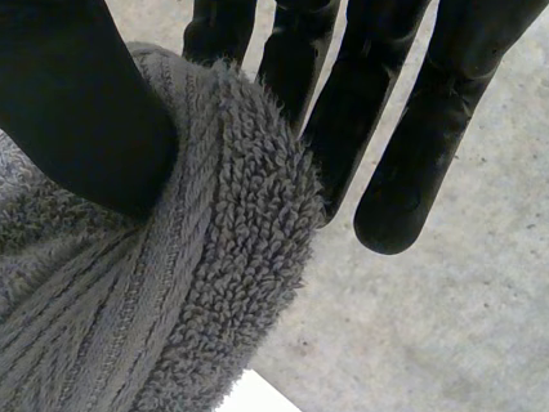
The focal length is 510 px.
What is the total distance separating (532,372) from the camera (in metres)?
0.62

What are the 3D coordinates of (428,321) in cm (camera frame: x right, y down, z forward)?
(19.5, 14.7, 65.4)

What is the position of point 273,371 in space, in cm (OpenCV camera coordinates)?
(-0.1, 23.3, 70.3)

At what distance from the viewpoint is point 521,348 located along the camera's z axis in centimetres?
62.3

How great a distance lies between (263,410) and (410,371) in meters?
0.20

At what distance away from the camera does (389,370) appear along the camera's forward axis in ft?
2.17

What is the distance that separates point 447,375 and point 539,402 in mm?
104

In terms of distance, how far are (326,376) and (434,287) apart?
18.6 centimetres

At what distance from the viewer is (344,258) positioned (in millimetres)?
689

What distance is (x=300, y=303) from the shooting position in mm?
703

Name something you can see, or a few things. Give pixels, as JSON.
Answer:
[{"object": "towel", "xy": [84, 359]}]

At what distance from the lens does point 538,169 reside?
0.63m

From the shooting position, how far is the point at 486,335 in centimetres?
63.4

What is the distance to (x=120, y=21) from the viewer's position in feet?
2.66

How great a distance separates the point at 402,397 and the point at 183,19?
24.57 inches
